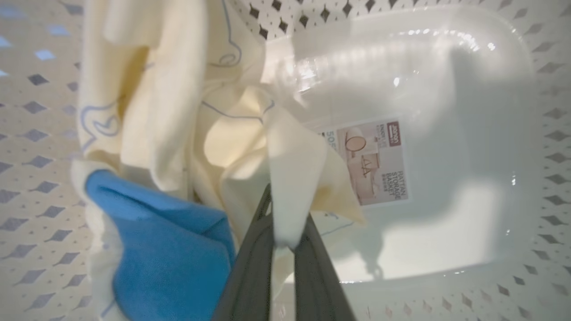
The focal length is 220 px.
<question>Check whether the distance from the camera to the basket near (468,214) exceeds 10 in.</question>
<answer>no</answer>
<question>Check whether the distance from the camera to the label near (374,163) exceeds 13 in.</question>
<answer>no</answer>
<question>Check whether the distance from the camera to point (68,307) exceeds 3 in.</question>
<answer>yes</answer>
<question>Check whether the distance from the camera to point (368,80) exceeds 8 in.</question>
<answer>no</answer>
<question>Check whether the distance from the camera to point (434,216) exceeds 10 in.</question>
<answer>no</answer>
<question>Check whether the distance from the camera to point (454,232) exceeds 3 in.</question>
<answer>yes</answer>
